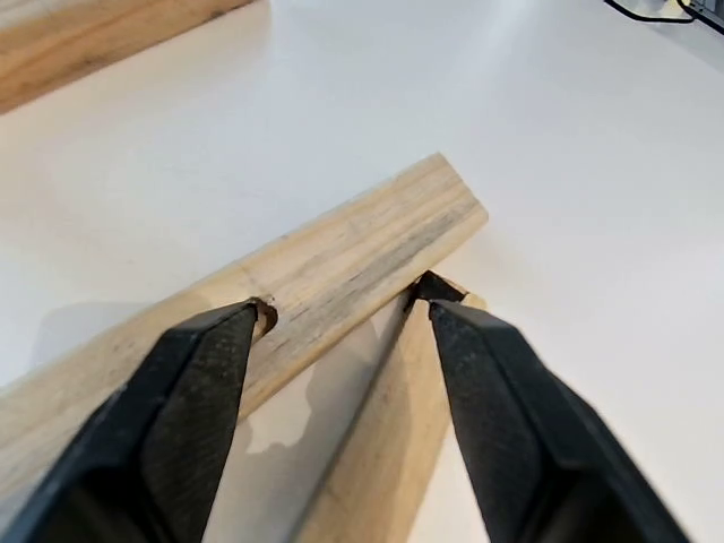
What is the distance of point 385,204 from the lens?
136 millimetres

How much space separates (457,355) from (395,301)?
2.55 inches

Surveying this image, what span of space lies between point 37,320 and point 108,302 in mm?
20

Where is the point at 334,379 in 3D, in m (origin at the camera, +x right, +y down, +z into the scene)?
(-0.008, 0.032, 0.124)

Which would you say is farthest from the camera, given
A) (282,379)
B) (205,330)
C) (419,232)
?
(419,232)

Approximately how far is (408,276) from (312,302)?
0.037m

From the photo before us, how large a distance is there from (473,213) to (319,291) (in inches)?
2.98

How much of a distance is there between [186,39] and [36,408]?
0.190m

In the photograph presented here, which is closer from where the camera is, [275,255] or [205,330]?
[205,330]

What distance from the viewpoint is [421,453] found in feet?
0.342

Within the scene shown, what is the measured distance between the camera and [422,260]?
0.129 metres

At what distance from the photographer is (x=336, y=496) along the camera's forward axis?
0.314 ft

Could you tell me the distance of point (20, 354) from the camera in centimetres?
10.6

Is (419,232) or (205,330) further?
(419,232)

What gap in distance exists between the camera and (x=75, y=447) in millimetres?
56

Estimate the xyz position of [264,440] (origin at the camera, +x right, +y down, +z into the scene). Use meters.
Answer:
(-0.029, 0.048, 0.109)

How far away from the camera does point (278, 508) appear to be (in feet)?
0.331

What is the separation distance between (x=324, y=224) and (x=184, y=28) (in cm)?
15.1

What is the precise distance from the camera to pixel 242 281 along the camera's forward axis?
0.110 meters

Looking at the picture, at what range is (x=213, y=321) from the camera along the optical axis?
7.8 cm

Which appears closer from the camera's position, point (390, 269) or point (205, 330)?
point (205, 330)

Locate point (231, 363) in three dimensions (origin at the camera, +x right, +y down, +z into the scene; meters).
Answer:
(-0.031, 0.018, 0.085)

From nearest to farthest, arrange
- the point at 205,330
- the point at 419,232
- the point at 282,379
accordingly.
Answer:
the point at 205,330
the point at 282,379
the point at 419,232
